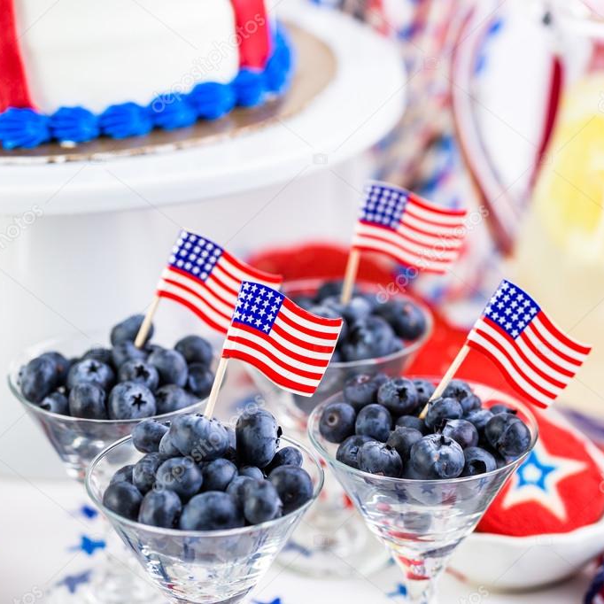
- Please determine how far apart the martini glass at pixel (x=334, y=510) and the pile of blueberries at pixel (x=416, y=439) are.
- 13.9 cm
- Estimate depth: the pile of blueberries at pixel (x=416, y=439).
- 45.9 cm
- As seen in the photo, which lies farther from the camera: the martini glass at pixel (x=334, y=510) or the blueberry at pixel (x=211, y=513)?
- The martini glass
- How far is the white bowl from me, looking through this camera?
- 51.2 cm
